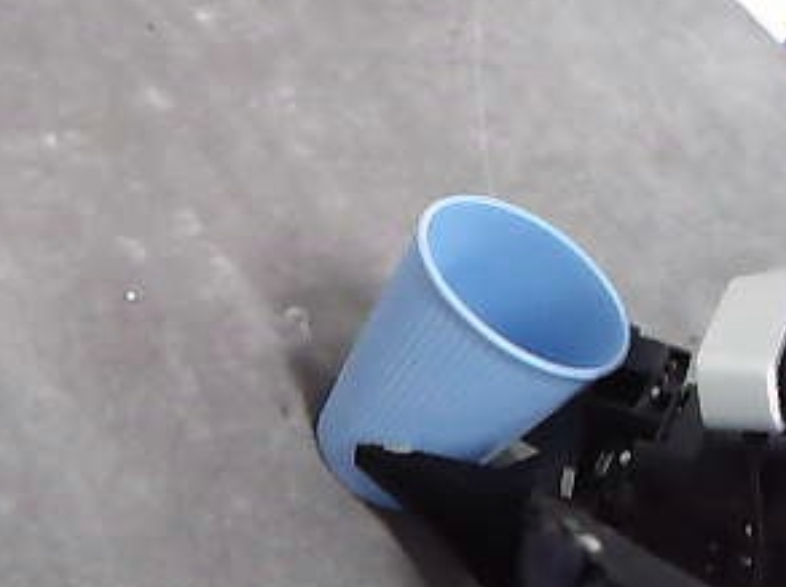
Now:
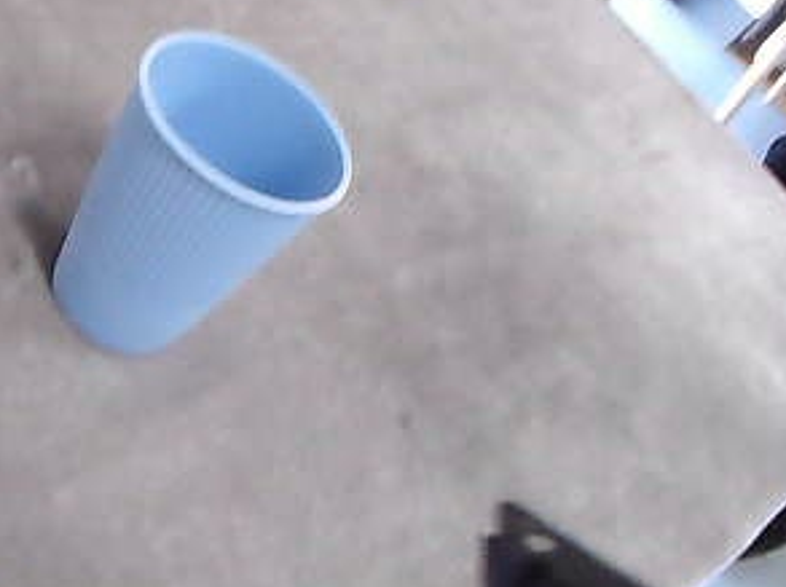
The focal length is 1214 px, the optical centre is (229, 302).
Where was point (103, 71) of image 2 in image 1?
[376, 226]
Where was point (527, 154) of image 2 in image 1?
out of view
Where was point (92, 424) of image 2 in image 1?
[352, 578]
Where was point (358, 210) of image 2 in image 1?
hidden
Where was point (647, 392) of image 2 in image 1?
out of view
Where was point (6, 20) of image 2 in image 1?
[288, 175]
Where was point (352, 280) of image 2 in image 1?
hidden
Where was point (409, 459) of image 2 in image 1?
out of view
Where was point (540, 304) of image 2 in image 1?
out of view
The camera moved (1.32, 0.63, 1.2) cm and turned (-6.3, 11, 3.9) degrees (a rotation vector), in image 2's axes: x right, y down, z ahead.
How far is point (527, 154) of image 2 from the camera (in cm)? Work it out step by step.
Match in image 1: out of view, so can't triangulate
Depth by eye ≈ 72.4 cm
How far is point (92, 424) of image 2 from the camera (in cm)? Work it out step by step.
Match in image 1: (352, 578)
Lens distortion: small
With the camera's turn undone = (352, 578) rotated by (6.3, -11, -3.9) degrees = (132, 439)
Shift in x = 132 - 92 = 40 px
Pixels from centre = 132 - 229 = -97 px
Depth = (focal length * move right - pixels from centre * move ahead) / shift = (1214 * 1.32 - (-97) * 1.2) / 40 = (1602.48 - (-116.4)) / 40 = 1718.88 / 40 = 43.0 cm
